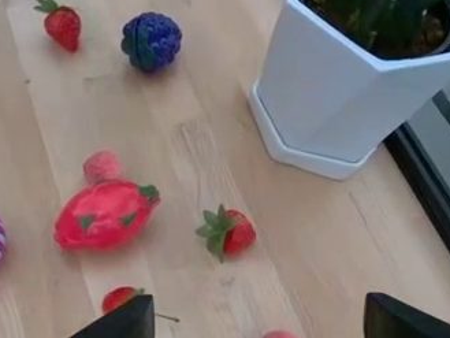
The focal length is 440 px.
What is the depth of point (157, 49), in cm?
37.8
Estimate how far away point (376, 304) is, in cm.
9.8
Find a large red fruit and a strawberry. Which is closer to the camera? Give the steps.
Large red fruit: pixel (108, 211), depth ≈ 29.8 cm
Strawberry: pixel (227, 229), depth ≈ 32.8 cm
Depths: 29.8 < 32.8
Closer: large red fruit
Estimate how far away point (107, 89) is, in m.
0.393
